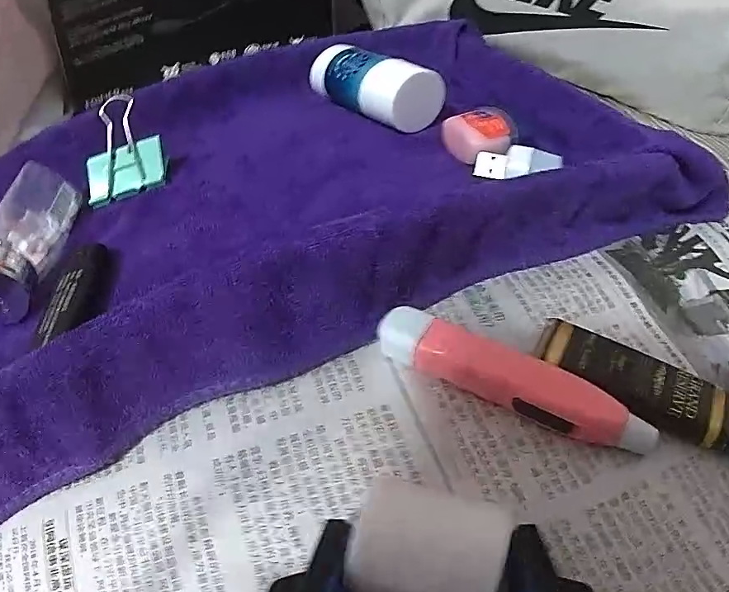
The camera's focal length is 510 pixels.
Is the spot at pixel [646, 392] nearer than 6cm to the camera or not? Reply YES or NO. NO
Is the spot at pixel [584, 89] nearer than 56cm to the camera or not? Reply YES or NO. YES
Is the spot at pixel [591, 206] nearer than 10cm to the camera or not? Reply YES or NO. NO
